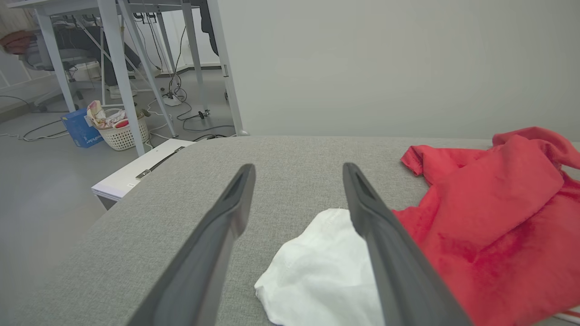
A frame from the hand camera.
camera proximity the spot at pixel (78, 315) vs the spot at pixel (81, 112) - The spot at pixel (78, 315)
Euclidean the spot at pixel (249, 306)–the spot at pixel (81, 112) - 158.8 centimetres
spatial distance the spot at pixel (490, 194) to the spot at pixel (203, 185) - 34.5 centimetres
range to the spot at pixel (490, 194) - 21.6 centimetres
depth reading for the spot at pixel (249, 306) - 18.0 centimetres
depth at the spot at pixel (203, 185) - 32.1 centimetres
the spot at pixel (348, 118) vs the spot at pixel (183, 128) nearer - The spot at pixel (348, 118)
